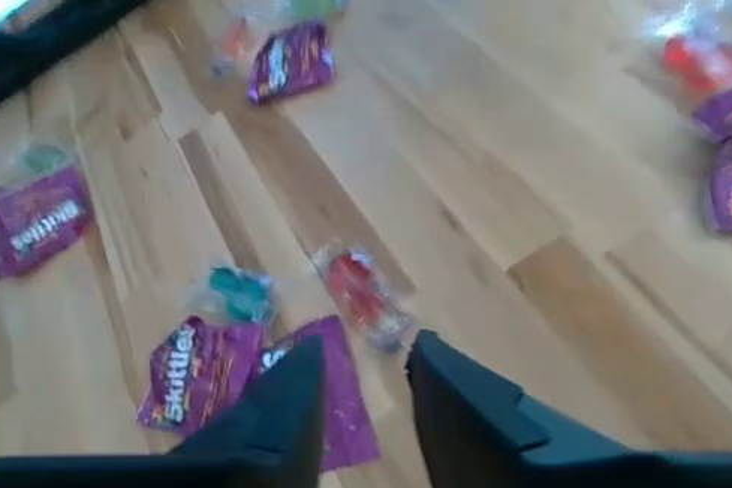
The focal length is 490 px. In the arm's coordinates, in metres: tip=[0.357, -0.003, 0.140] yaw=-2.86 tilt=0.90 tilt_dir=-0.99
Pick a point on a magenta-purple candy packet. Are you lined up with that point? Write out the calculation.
Magenta-purple candy packet: pixel (292, 69)
Going straight down, the gripper lands at: (453, 448)
Offset right in the image ≈ -0.089 m
Offset up in the image ≈ 0.285 m
Image right, in the arm's axes = (cos(yaw), sin(yaw)) = (cos(-2.86), sin(-2.86)) = (-0.961, -0.278)
Image up, in the arm's axes = (-sin(yaw), cos(yaw)) = (0.278, -0.961)
Move = offset right × image right + offset up × image up = -0.089 × (-0.961, -0.278) + 0.285 × (0.278, -0.961) = (0.165, -0.249) m
Goal = tip + move = (0.357, -0.003) + (0.165, -0.249) = (0.522, -0.252) m
Distance to move = √(0.165² + (-0.249)²) = 0.299 m
Lined up (within 0.02 m)? 0.299 ≥ 0.02, so no
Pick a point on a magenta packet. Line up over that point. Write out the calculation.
Magenta packet: pixel (202, 360)
Going straight down, the gripper lands at: (453, 448)
Offset right in the image ≈ -0.141 m
Offset up in the image ≈ 0.055 m
Image right, in the arm's axes = (cos(yaw), sin(yaw)) = (cos(-2.86), sin(-2.86)) = (-0.961, -0.278)
Image up, in the arm's axes = (-sin(yaw), cos(yaw)) = (0.278, -0.961)
Move = offset right × image right + offset up × image up = -0.141 × (-0.961, -0.278) + 0.055 × (0.278, -0.961) = (0.151, -0.014) m
Goal = tip + move = (0.357, -0.003) + (0.151, -0.014) = (0.508, -0.017) m
Distance to move = √(0.151² + (-0.014)²) = 0.152 m
Lined up already (within 0.02 m)? 0.152 ≥ 0.02, so no
